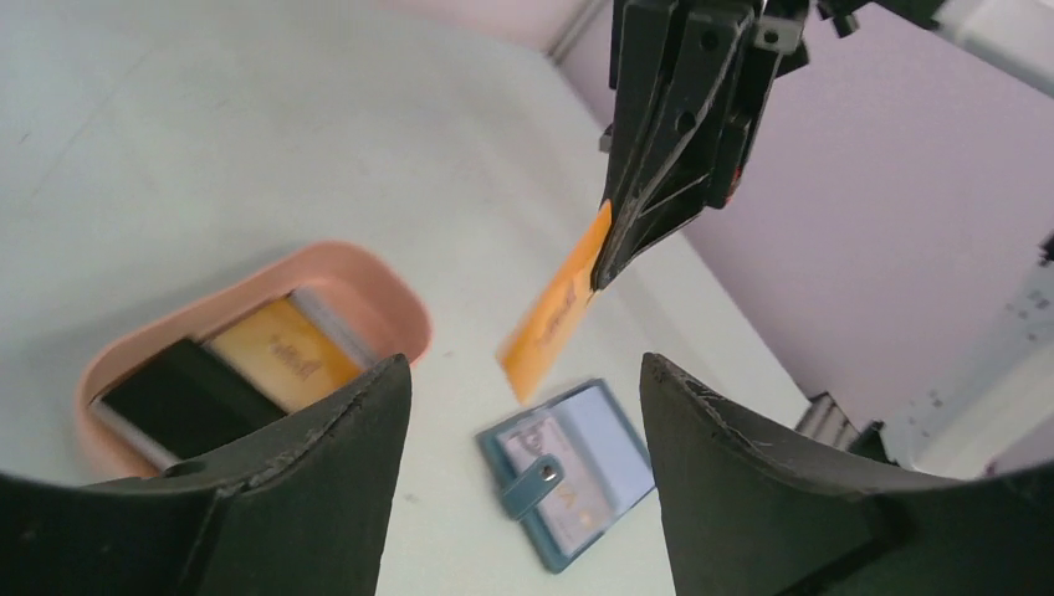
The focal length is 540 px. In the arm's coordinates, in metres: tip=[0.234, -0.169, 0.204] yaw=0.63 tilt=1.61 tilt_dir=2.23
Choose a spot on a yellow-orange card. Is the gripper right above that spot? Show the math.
Yellow-orange card: pixel (532, 348)
Going straight down, the gripper lands at: (301, 553)
Error right in the image ≈ 0.028 m
Error up in the image ≈ 0.039 m
Image right, in the arm's axes = (cos(yaw), sin(yaw)) = (cos(0.63), sin(0.63)) = (0.808, 0.589)
Image up, in the arm's axes = (-sin(yaw), cos(yaw)) = (-0.589, 0.808)
Move = error right × image right + error up × image up = 0.028 × (0.808, 0.589) + 0.039 × (-0.589, 0.808) = (0.000, 0.048) m
New position = tip + move = (0.234, -0.169) + (0.000, 0.048) = (0.234, -0.121) m
Distance to move = √(0.000² + 0.048²) = 0.048 m
Lined up (within 0.02 m)? 0.048 ≥ 0.02, so no
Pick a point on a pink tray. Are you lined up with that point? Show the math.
Pink tray: pixel (334, 267)
Going straight down, the gripper lands at: (301, 553)
Error right in the image ≈ -0.032 m (measured in the arm's xy plane; from this camera angle, the point appears right of the landing spot)
Error up in the image ≈ 0.175 m
Image right, in the arm's axes = (cos(yaw), sin(yaw)) = (cos(0.63), sin(0.63)) = (0.808, 0.589)
Image up, in the arm's axes = (-sin(yaw), cos(yaw)) = (-0.589, 0.808)
Move = error right × image right + error up × image up = -0.032 × (0.808, 0.589) + 0.175 × (-0.589, 0.808) = (-0.129, 0.123) m
New position = tip + move = (0.234, -0.169) + (-0.129, 0.123) = (0.105, -0.046) m
Distance to move = √((-0.129)² + 0.123²) = 0.178 m
Lined up (within 0.02 m)? 0.178 ≥ 0.02, so no
